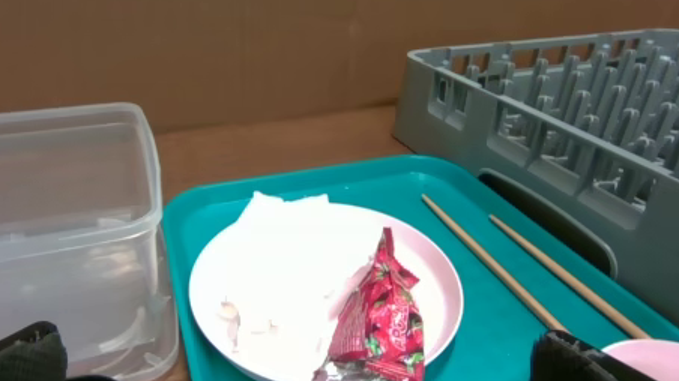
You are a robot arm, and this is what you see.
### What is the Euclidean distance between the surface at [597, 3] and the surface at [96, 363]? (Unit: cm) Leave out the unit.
84.9

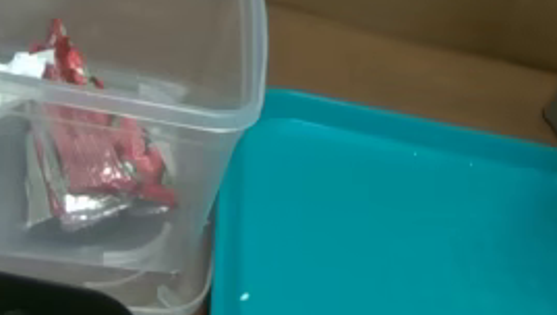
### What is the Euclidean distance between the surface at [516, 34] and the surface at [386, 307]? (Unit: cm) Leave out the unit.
40.6

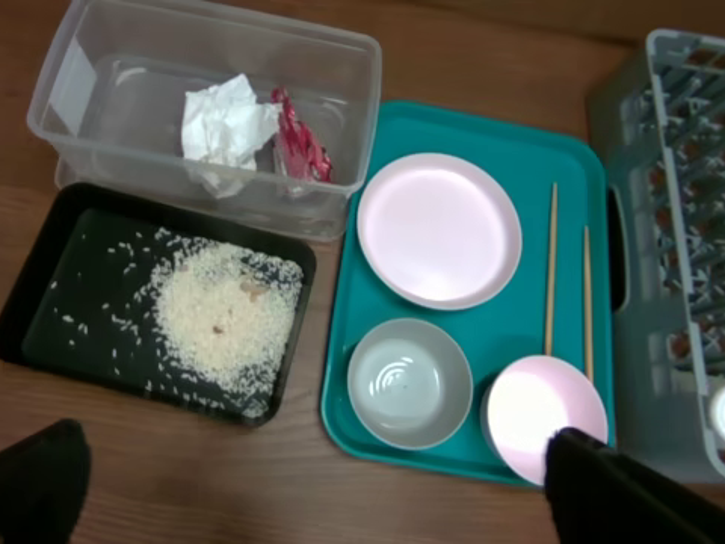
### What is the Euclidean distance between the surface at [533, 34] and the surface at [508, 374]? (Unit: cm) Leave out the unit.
49.0

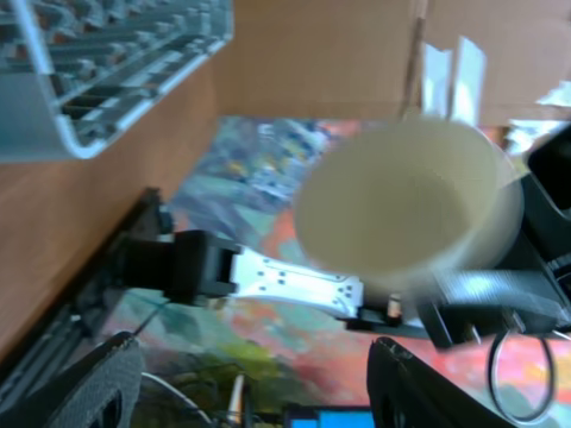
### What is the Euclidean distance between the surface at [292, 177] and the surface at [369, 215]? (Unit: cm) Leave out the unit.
86.5

